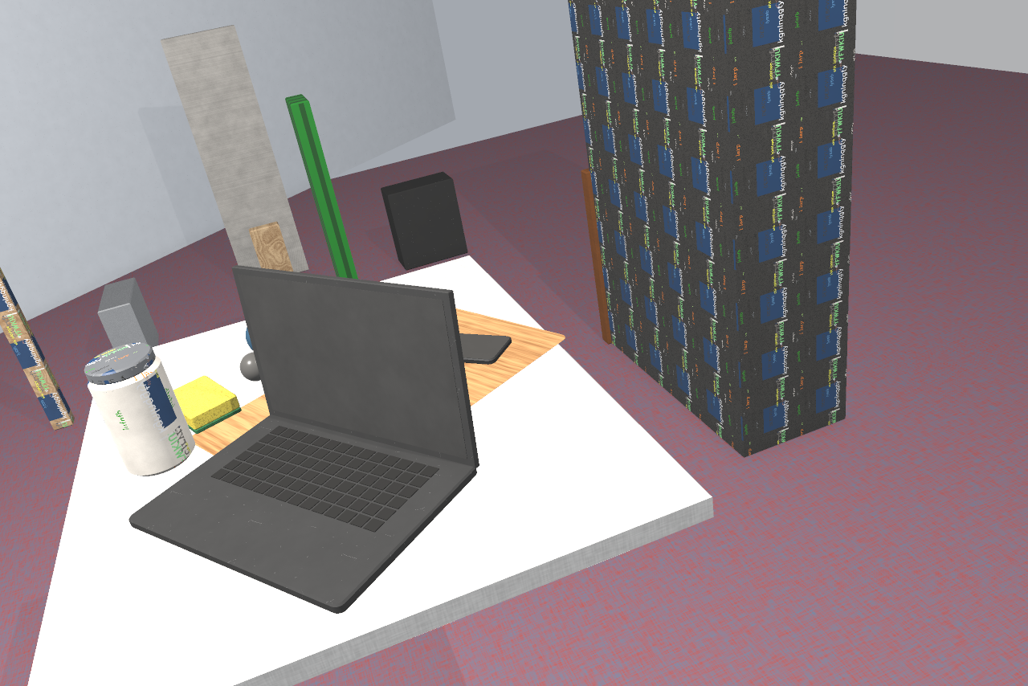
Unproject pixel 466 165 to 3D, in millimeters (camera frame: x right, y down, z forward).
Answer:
(-302, -1118, 5157)

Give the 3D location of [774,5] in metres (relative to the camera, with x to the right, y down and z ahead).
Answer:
(0.529, -0.685, 1.657)

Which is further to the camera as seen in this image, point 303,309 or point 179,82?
point 179,82

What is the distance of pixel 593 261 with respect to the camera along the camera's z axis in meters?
2.679

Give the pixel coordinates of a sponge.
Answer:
(206, 403)

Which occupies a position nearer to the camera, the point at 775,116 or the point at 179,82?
the point at 775,116

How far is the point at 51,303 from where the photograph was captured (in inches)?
159.66

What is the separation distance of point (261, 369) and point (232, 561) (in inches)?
11.63

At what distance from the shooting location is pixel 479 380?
1.094 meters

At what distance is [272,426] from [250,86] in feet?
9.486

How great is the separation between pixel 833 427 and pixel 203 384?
5.440ft

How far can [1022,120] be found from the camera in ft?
13.623

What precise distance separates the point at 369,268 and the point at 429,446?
9.802 ft

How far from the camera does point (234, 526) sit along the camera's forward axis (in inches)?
34.56

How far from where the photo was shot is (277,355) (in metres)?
1.021

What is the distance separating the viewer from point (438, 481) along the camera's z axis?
0.889m

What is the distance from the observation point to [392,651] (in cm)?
175.3

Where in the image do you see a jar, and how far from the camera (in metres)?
(140, 409), 0.973 metres

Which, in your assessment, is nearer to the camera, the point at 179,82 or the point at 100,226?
the point at 179,82
